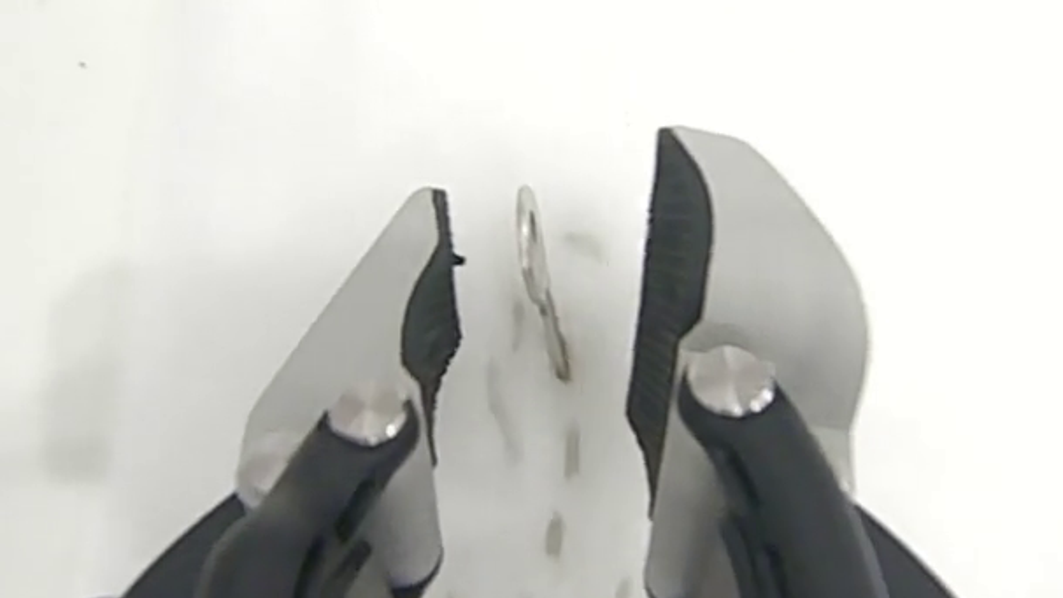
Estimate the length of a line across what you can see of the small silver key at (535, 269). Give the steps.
True size ≈ 3.4 cm
Edge pixels: (518, 190), (559, 380)
Apparent size = √((559 − 518)² + (380 − 190)²) = 194 px
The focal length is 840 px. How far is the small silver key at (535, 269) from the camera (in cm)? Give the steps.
Distance from the camera = focal length × true size / apparent size = 840 × 3.4 / 194 = 14.7 cm
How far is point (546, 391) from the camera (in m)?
0.144
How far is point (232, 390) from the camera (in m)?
0.141
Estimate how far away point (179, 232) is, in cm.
14.6
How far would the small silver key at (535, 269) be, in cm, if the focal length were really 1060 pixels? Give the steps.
Distance from the camera = focal length × true size / apparent size = 1060 × 3.4 / 194 = 18.6 cm
